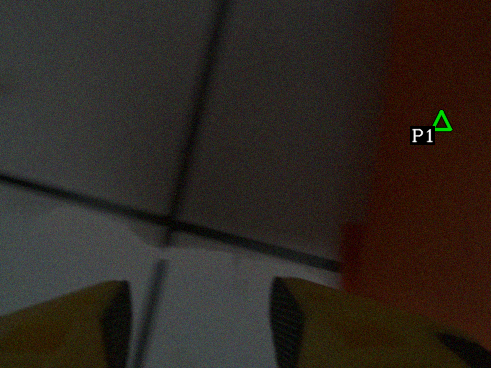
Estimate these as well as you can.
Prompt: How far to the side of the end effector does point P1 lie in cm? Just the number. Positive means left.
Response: -7.0

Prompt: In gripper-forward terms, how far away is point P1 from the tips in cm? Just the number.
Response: 3.3

